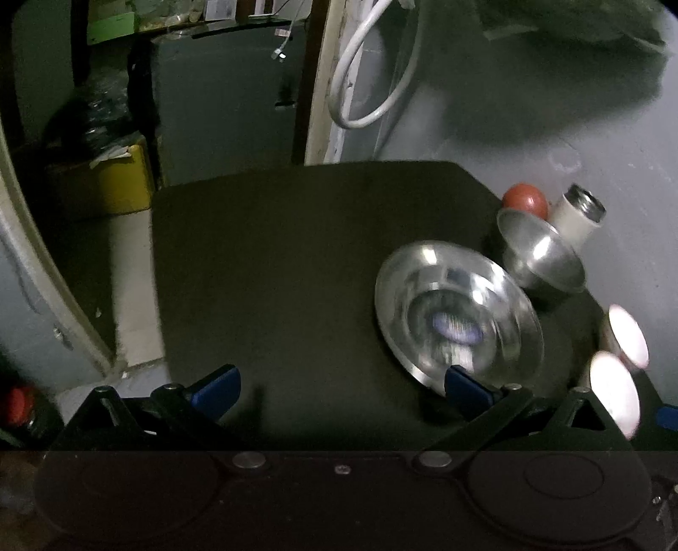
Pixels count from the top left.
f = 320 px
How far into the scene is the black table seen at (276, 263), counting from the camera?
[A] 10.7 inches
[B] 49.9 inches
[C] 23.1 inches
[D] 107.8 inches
[A] 10.7 inches
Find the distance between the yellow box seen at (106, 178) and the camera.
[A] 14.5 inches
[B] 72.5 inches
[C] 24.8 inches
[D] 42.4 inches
[D] 42.4 inches
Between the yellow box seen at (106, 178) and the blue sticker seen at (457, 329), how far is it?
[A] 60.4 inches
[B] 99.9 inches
[A] 60.4 inches
